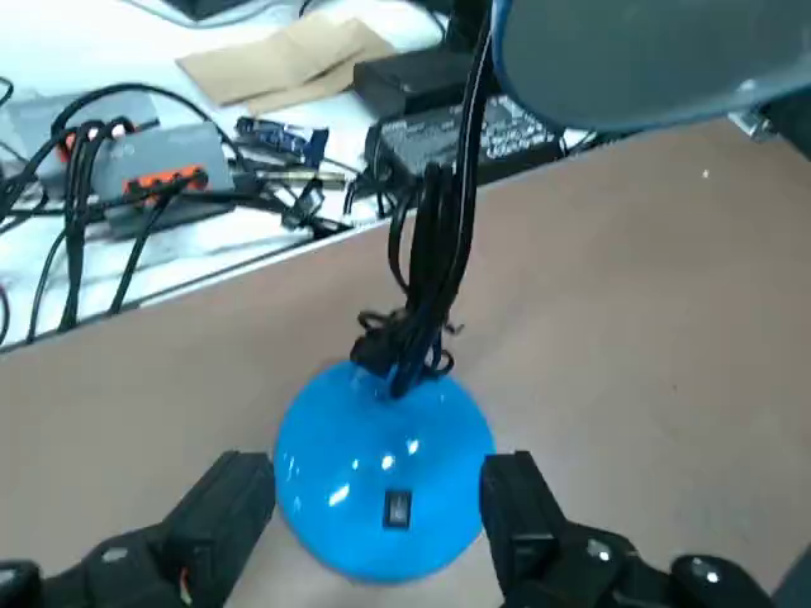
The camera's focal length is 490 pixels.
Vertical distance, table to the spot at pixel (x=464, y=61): 3.9 centimeters.
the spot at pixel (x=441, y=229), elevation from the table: 16.2 centimeters.
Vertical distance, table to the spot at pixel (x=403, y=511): 3.5 centimeters.
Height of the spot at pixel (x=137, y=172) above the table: 3.9 centimeters.
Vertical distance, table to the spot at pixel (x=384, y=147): 2.5 centimeters.
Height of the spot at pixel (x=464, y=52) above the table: 3.6 centimeters.
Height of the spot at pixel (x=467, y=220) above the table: 16.4 centimeters.
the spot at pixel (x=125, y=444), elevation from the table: 0.0 centimeters.
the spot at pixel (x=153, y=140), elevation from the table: 5.1 centimeters.
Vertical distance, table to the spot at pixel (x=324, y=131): 0.0 centimeters.
